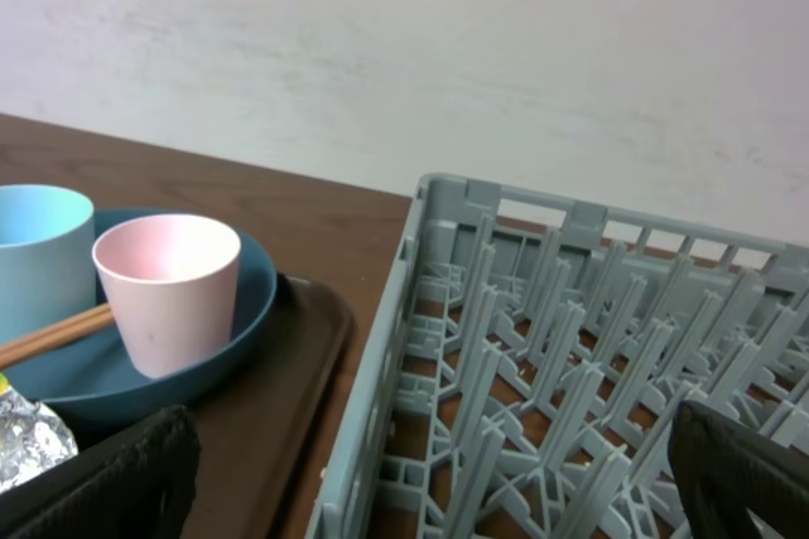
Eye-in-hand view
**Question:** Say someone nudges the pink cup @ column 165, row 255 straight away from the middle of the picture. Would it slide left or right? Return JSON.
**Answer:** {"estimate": "left"}

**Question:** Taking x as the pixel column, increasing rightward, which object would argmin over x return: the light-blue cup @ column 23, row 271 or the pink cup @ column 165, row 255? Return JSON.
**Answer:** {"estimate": "the light-blue cup"}

